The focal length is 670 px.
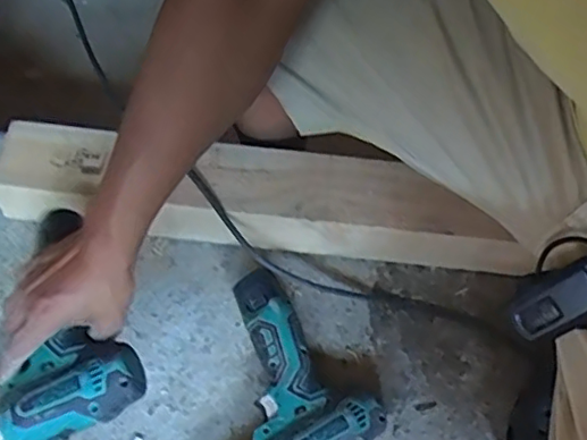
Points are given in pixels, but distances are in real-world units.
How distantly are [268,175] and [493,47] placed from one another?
11.93 inches

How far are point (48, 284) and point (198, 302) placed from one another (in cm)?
20.9

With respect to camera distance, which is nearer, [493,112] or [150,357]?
[493,112]

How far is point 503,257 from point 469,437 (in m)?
0.187

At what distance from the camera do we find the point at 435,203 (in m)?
0.698

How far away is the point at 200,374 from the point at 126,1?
3.604 ft

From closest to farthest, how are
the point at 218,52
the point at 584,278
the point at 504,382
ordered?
the point at 584,278 → the point at 218,52 → the point at 504,382

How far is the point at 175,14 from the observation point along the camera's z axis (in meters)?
0.454

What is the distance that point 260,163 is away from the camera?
726 millimetres

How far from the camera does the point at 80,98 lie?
1298mm

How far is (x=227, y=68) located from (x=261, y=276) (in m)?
0.269

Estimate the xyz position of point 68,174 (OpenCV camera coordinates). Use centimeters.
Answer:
(-23.9, -4.9, 70.5)

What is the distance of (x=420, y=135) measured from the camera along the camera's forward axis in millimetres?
540

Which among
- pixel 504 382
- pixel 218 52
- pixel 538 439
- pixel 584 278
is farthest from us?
pixel 504 382

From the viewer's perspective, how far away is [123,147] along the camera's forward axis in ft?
1.672

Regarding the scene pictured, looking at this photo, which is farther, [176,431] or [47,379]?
[176,431]

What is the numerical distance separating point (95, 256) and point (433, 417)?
0.366 m

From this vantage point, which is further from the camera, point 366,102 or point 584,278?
point 366,102

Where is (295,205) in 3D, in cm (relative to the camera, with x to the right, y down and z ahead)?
(0.2, -1.5, 69.8)

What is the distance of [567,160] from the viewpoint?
0.444m

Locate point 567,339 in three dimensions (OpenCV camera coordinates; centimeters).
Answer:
(17.4, 7.6, 42.7)

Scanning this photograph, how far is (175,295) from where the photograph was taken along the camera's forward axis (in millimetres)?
715

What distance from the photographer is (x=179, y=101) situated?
481mm
